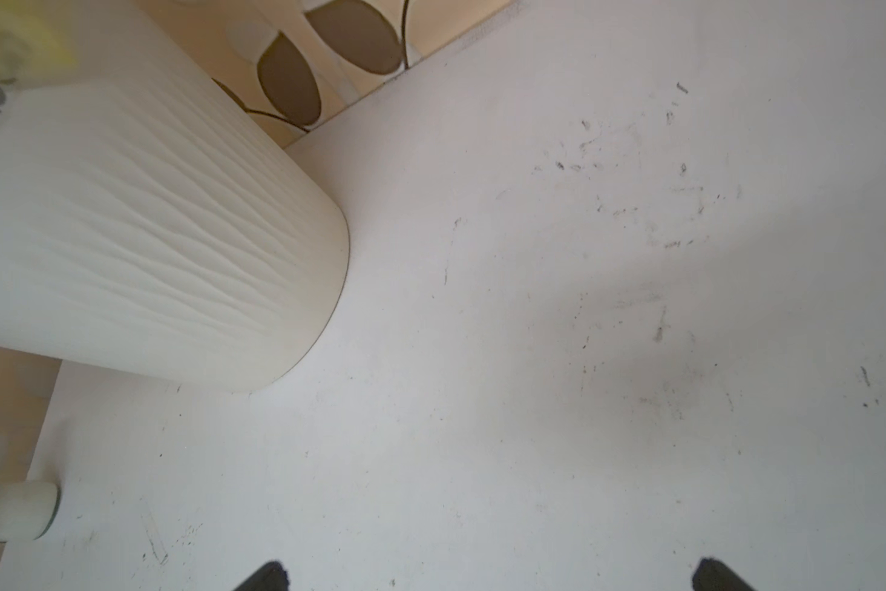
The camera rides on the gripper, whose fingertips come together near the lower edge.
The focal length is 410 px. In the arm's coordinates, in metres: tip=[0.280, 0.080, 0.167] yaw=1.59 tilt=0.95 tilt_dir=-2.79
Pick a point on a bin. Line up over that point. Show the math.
Bin: at (116, 240)
Spot straight below the gripper: (605, 558)
Offset right in the picture ≈ -0.237 m
Offset up in the picture ≈ 0.164 m
Picture right, in the arm's axes = (cos(yaw), sin(yaw)) = (cos(1.59), sin(1.59)) = (-0.019, 1.000)
Picture up, in the arm's axes = (-sin(yaw), cos(yaw)) = (-1.000, -0.019)
Move = offset right × picture right + offset up × picture up = -0.237 × (-0.019, 1.000) + 0.164 × (-1.000, -0.019) = (-0.159, -0.240) m
New position = tip + move = (0.280, 0.080) + (-0.159, -0.240) = (0.121, -0.160) m
Length of the move = √((-0.159)² + (-0.240)²) = 0.288 m
Lined up before moving (within 0.02 m)? 0.288 ≥ 0.02, so no
